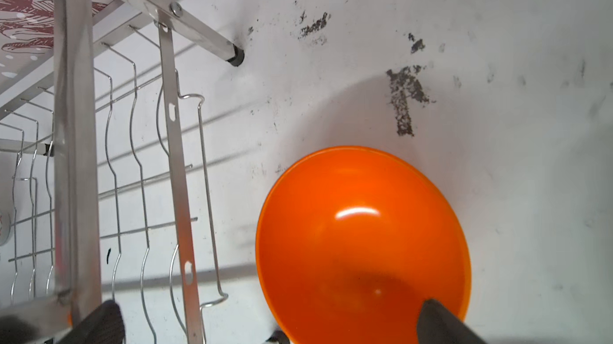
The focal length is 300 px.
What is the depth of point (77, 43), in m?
0.136
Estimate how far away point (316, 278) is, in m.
0.196
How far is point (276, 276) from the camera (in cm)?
18.6
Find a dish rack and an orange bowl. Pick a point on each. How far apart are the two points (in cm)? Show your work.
Dish rack: pixel (72, 113), depth: about 12.7 cm
Orange bowl: pixel (362, 242), depth: about 19.6 cm
Difference in the image plane: about 16.1 cm
Depth difference = 19.6 - 12.7 = 6.9 cm
Distance = sqrt(difference in the image plane^2 + depth difference^2) = sqrt(16.1^2 + 6.9^2) = 17.5 cm
